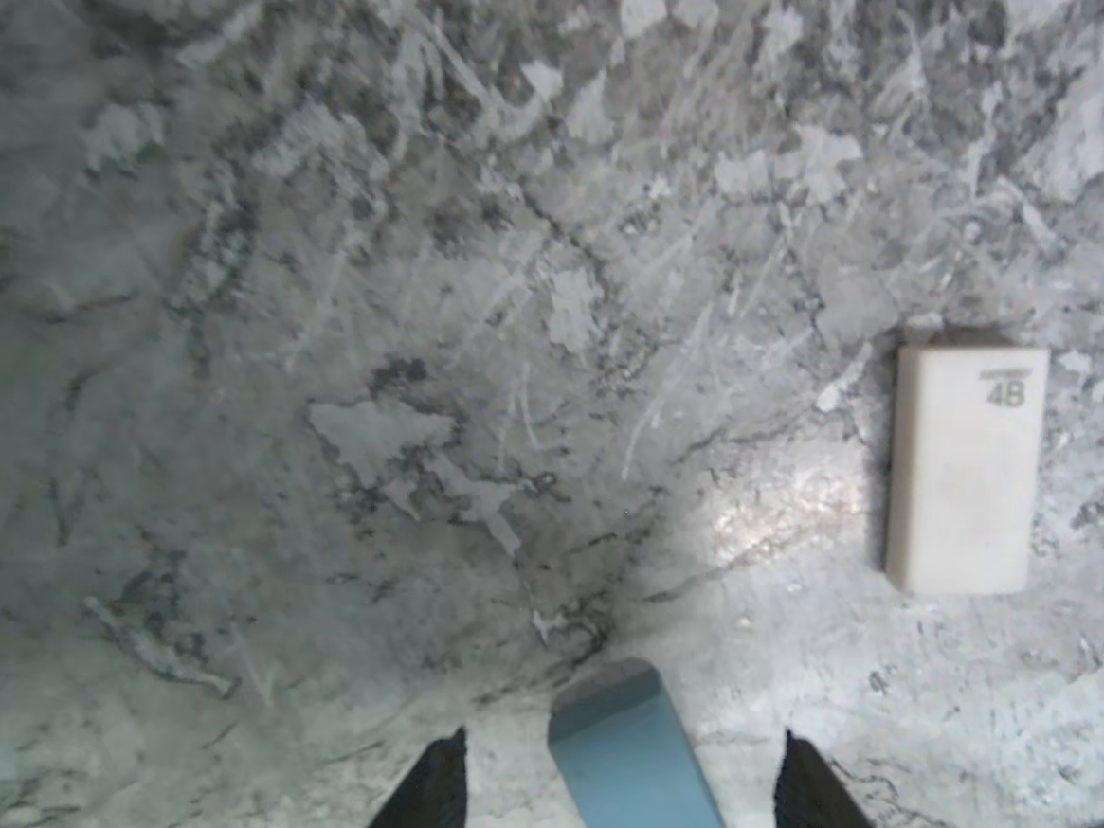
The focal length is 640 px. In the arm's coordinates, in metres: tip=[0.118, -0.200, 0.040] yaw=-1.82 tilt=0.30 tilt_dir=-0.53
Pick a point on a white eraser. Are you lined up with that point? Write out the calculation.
White eraser: pixel (964, 469)
Where the gripper would land: (595, 646)
Offset right in the image ≈ 0.067 m
Offset up in the image ≈ 0.037 m
Image right, in the arm's axes = (cos(yaw), sin(yaw)) = (cos(-1.82), sin(-1.82)) = (-0.247, -0.969)
Image up, in the arm's axes = (-sin(yaw), cos(yaw)) = (0.969, -0.247)
Move = offset right × image right + offset up × image up = 0.067 × (-0.247, -0.969) + 0.037 × (0.969, -0.247) = (0.019, -0.074) m
New position = tip + move = (0.118, -0.200) + (0.019, -0.074) = (0.137, -0.274) m
Distance to move = √(0.019² + (-0.074)²) = 0.076 m
Lined up (within 0.02 m)? 0.076 ≥ 0.02, so no
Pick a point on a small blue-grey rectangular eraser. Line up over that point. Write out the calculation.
Small blue-grey rectangular eraser: pixel (642, 800)
Where the gripper would land: (595, 646)
Offset right in the image ≈ 0.008 m
Offset up in the image ≈ -0.025 m
Image right, in the arm's axes = (cos(yaw), sin(yaw)) = (cos(-1.82), sin(-1.82)) = (-0.247, -0.969)
Image up, in the arm's axes = (-sin(yaw), cos(yaw)) = (0.969, -0.247)
Move = offset right × image right + offset up × image up = 0.008 × (-0.247, -0.969) + (-0.025) × (0.969, -0.247) = (-0.026, -0.002) m
New position = tip + move = (0.118, -0.200) + (-0.026, -0.002) = (0.092, -0.202) m
Distance to move = √((-0.026)² + (-0.002)²) = 0.026 m
Lined up before moving (within 0.02 m)? 0.026 ≥ 0.02, so no
